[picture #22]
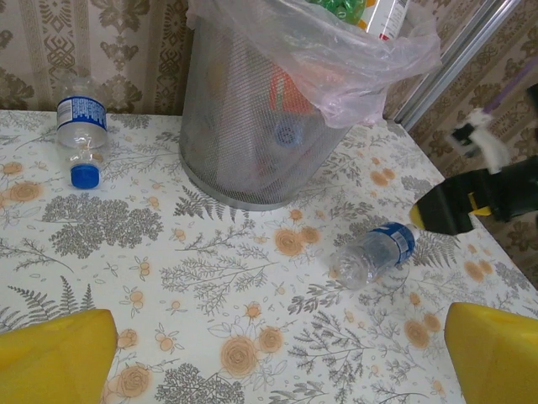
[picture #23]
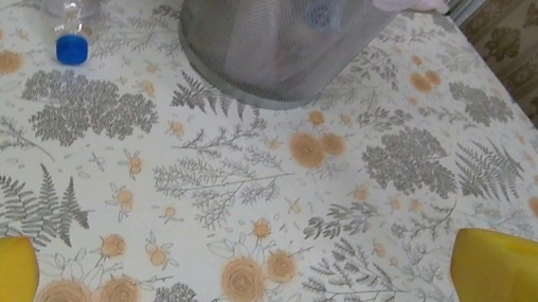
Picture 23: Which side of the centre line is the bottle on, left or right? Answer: left
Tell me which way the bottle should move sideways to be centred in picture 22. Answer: left
